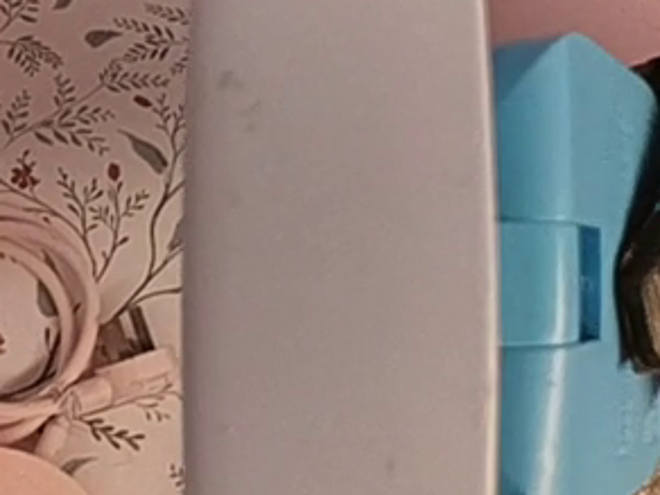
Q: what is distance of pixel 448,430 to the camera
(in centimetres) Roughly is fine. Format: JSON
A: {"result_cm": 6}
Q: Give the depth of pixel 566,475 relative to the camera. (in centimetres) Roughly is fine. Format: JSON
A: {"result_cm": 9}
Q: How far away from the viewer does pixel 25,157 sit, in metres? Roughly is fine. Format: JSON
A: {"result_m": 0.36}
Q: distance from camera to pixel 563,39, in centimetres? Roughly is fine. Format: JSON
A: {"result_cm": 9}
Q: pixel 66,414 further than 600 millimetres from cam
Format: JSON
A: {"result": false}
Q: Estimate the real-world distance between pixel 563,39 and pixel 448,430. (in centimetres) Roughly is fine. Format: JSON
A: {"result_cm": 5}
